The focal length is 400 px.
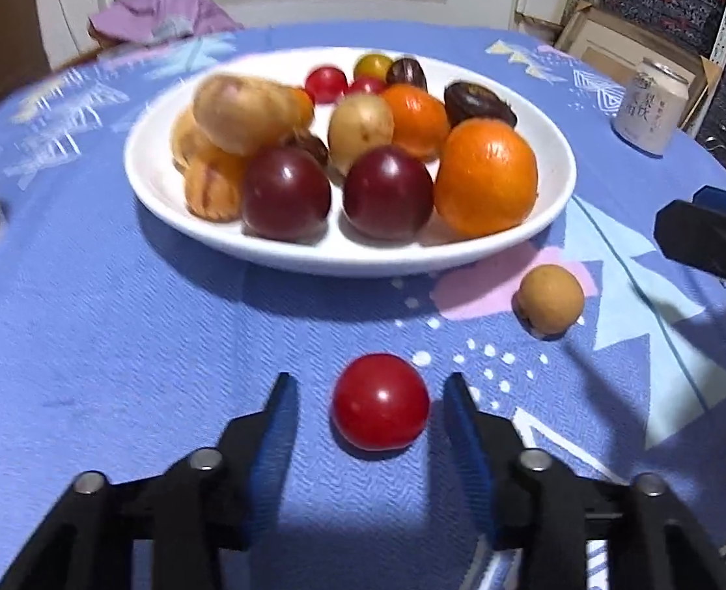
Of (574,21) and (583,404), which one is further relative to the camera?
(574,21)

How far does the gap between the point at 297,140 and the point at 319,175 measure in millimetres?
36

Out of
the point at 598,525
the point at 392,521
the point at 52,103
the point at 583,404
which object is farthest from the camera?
the point at 52,103

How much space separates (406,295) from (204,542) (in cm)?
13.0

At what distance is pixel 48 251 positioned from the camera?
17.1cm

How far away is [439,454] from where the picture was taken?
0.410ft

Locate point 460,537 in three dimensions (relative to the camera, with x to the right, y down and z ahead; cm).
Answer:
(3.0, 7.6, 10.7)

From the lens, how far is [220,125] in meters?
0.139

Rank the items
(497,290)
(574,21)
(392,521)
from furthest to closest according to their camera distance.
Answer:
(574,21)
(497,290)
(392,521)

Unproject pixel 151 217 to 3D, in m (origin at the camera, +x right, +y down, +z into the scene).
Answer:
(-0.114, -0.041, 0.192)

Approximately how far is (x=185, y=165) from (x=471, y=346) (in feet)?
0.560

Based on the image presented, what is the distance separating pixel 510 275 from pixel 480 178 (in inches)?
2.49

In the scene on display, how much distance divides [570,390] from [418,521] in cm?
8.0

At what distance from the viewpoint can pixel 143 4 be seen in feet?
2.299

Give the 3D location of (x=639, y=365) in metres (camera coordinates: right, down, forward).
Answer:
(0.127, 0.033, 0.151)

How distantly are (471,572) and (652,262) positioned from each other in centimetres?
20.3

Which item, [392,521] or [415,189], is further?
[415,189]

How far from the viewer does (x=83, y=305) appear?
151mm

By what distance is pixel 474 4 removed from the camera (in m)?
1.123

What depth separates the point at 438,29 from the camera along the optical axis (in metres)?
0.483

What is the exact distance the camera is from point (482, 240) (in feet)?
0.452

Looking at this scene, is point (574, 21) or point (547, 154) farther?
point (574, 21)

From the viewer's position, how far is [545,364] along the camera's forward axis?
15.0cm
